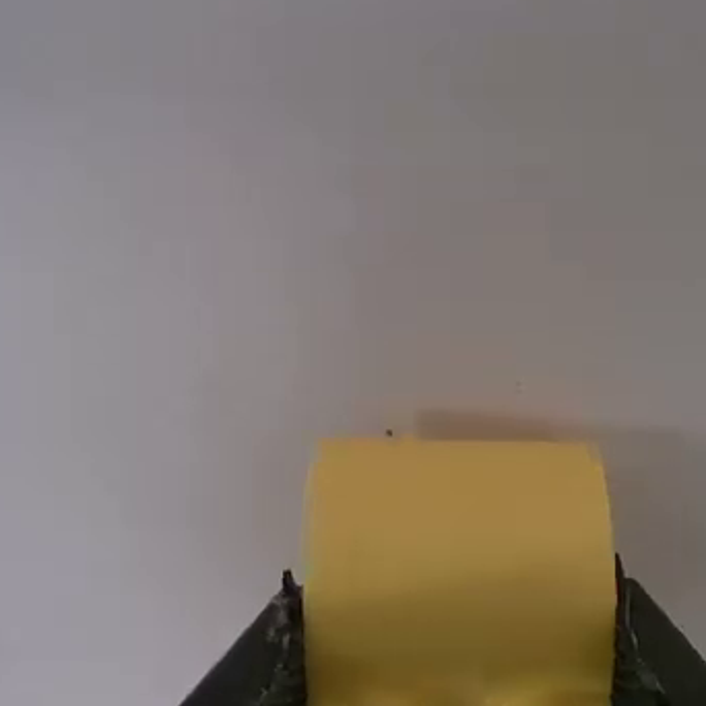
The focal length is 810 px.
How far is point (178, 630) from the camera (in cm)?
12.2
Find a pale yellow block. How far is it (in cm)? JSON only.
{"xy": [461, 558], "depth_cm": 8.1}
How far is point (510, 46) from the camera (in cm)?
8.5
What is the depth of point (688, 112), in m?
0.084
